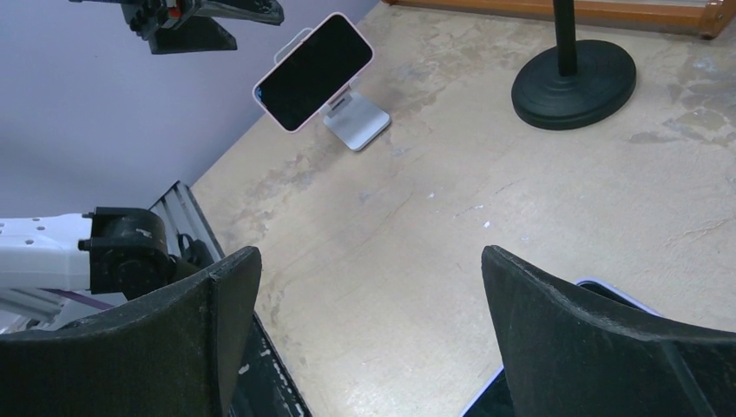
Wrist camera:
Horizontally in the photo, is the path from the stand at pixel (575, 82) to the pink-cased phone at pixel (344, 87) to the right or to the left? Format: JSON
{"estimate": "left"}
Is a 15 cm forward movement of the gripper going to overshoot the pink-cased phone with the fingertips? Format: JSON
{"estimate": false}
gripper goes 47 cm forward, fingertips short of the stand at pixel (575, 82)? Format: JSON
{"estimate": false}
